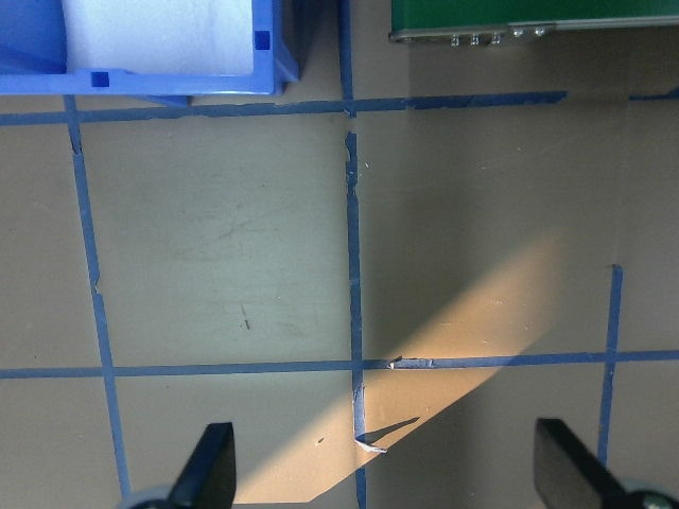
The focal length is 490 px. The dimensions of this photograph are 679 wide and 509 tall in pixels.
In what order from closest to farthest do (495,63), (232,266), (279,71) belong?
(279,71)
(495,63)
(232,266)

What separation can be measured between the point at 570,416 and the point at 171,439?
39.7cm

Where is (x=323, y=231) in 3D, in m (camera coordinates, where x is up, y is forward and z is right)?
(0.022, 0.446, -0.017)

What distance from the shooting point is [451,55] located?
1.348 ft

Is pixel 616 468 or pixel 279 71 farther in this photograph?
pixel 616 468

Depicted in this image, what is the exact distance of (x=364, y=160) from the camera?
1.414 ft

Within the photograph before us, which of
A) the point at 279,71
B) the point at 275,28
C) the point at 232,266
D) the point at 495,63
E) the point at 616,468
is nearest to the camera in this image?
the point at 275,28

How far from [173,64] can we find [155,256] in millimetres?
169

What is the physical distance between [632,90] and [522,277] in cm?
18.3

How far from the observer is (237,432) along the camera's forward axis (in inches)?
19.36

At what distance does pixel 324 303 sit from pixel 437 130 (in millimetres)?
186

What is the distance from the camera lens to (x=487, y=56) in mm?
411

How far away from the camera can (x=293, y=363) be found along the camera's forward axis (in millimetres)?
475

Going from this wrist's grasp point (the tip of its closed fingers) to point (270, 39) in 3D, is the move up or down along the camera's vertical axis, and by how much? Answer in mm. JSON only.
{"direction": "up", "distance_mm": 182}

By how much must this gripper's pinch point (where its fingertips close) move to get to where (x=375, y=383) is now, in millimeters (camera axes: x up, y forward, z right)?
(-66, 318, 19)

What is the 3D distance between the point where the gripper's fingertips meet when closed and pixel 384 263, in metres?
0.297

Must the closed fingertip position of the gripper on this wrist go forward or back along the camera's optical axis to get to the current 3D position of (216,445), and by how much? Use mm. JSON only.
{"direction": "back", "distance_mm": 30}

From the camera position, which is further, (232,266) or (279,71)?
(232,266)

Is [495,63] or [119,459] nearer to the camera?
[495,63]

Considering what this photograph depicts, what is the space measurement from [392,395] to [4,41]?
422 millimetres

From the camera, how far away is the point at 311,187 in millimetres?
437

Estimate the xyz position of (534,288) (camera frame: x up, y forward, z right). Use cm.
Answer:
(-3.0, 45.5, 17.7)

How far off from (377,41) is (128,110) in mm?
220

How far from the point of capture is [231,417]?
488 millimetres

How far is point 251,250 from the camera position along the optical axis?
45.0 centimetres

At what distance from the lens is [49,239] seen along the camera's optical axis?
1.476 ft

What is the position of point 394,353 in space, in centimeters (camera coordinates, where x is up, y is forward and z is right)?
(-9.3, 47.1, 5.0)
